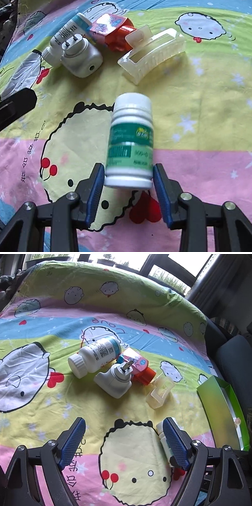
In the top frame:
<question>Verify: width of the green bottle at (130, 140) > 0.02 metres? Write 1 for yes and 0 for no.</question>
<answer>1</answer>
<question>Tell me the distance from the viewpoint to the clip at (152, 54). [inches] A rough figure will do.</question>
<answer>approx. 6 inches</answer>
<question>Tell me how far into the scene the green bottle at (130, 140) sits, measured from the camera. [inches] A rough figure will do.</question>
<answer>approx. 4 inches</answer>
